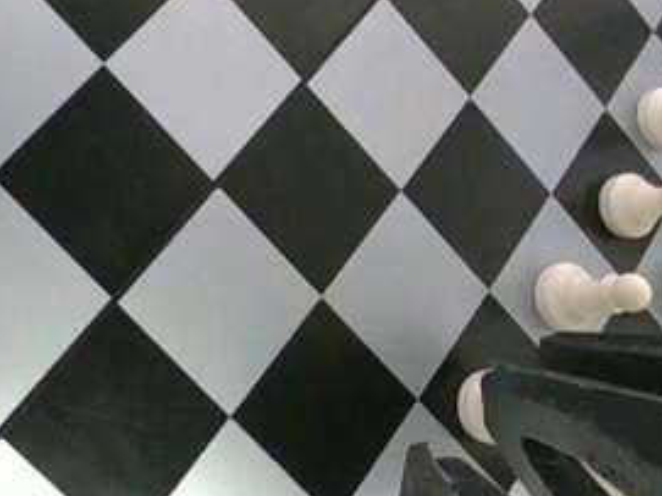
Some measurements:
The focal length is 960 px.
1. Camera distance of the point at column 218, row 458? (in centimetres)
Roughly 18.3 cm
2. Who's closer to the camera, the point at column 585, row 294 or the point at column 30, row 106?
The point at column 30, row 106
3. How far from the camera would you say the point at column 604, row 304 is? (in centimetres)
Roughly 22.5 cm
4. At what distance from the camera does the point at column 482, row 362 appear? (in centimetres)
Roughly 22.1 cm
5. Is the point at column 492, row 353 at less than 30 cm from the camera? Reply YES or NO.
YES
